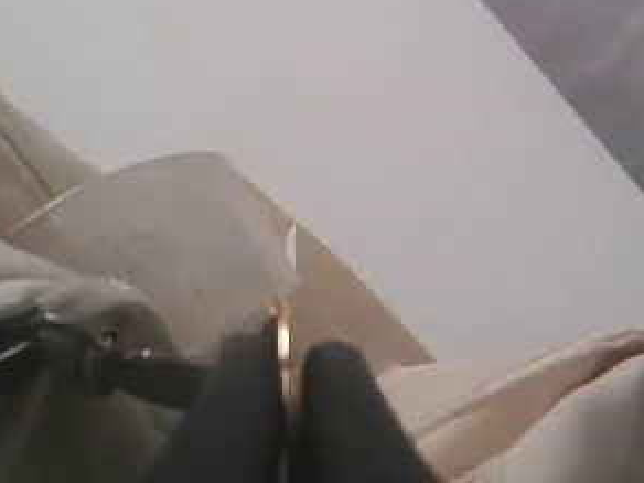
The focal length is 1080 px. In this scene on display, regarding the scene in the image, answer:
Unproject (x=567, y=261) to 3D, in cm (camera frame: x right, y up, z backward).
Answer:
(10.1, -0.8, -45.1)

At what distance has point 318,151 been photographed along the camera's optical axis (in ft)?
1.496

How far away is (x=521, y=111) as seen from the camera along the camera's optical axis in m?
0.498

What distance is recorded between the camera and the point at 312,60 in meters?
0.488

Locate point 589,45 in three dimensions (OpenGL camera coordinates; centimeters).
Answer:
(15.4, 11.3, -62.4)

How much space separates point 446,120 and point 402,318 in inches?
4.34

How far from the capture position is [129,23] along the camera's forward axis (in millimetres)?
476

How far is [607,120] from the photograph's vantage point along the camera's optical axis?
630 millimetres

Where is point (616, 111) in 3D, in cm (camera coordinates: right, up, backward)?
(16.8, 7.4, -62.1)

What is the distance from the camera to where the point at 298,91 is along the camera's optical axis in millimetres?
474

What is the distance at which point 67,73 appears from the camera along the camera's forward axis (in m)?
0.451

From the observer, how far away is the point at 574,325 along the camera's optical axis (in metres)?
0.433

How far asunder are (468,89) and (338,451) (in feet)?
1.377

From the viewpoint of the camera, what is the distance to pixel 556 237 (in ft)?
1.503
